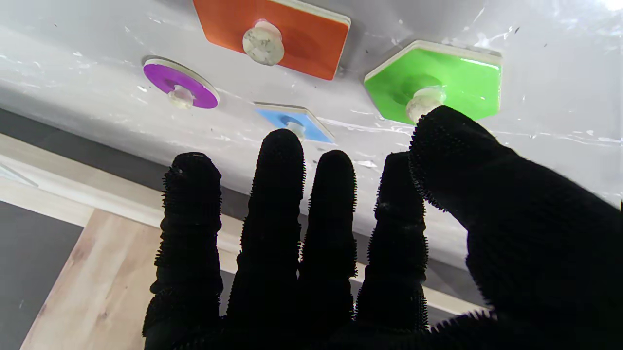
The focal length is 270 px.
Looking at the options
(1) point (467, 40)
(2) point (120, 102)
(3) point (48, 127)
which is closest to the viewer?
(1) point (467, 40)

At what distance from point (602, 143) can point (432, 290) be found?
2.167ft

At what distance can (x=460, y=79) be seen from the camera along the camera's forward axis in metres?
0.090

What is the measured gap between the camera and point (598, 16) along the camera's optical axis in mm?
61

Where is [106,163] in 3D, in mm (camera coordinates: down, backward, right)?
(-27, -470, -357)

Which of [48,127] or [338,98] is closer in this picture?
[338,98]

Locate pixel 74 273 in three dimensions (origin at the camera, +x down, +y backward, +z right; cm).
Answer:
(15.7, -43.0, -38.1)

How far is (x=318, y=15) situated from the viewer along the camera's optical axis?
82mm

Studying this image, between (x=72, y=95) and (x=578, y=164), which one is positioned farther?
(x=72, y=95)

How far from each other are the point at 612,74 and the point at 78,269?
0.615 meters

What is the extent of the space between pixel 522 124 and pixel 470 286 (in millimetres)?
753

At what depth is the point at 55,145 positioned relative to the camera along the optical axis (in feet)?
1.471

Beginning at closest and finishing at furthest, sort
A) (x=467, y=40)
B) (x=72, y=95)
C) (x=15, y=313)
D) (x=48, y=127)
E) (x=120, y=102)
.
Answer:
(x=467, y=40)
(x=120, y=102)
(x=72, y=95)
(x=15, y=313)
(x=48, y=127)

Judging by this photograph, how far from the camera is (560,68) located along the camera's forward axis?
77 mm

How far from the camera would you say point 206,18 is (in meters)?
0.096

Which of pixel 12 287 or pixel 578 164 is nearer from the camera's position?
pixel 578 164

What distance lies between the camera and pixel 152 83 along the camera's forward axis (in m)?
0.171

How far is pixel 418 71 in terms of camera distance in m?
0.091

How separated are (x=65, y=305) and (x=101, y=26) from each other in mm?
493

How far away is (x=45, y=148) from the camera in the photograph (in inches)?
17.47

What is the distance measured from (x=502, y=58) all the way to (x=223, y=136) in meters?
0.202

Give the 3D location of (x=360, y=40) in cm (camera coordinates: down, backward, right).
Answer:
(-4.6, -8.9, 1.8)

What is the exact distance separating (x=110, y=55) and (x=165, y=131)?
12.7 cm
